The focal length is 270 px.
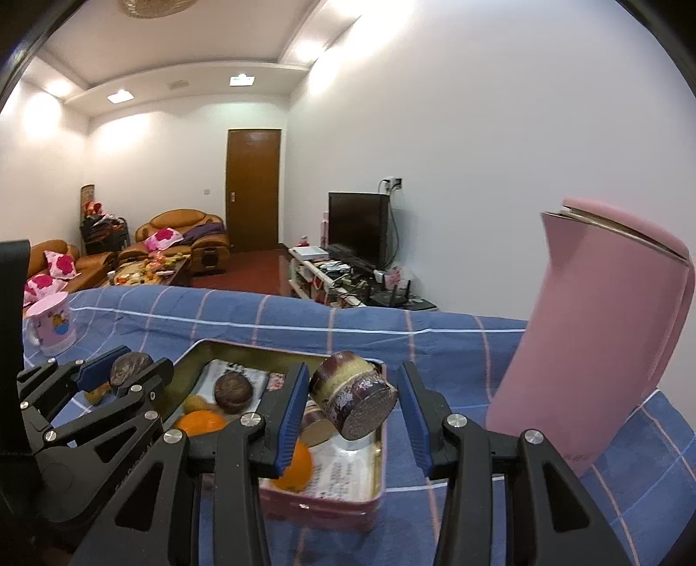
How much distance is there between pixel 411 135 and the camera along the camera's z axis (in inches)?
53.37

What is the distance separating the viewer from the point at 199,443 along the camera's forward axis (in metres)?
0.064

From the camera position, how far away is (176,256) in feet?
6.676

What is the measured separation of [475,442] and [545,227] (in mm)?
157

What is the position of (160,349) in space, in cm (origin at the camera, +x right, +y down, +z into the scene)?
(-25.6, 6.7, 29.1)

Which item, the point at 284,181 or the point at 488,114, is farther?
the point at 284,181

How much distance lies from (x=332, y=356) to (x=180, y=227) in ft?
13.285

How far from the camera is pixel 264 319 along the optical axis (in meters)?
0.311

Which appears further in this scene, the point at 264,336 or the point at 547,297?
the point at 264,336

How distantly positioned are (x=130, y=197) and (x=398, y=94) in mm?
4088

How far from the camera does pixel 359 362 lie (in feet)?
0.401

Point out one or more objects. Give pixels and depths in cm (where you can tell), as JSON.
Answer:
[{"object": "tin", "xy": [374, 478]}, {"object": "pink kettle", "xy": [600, 348]}, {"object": "television", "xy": [357, 226], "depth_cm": 175.2}]

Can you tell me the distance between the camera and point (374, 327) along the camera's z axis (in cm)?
30.1

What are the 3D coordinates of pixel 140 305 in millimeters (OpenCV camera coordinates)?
(-328, 9, 323)

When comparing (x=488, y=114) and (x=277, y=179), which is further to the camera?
(x=277, y=179)

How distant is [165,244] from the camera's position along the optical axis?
2.737 m

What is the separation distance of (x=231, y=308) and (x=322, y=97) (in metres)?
3.115

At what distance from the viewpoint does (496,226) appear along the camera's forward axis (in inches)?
38.96
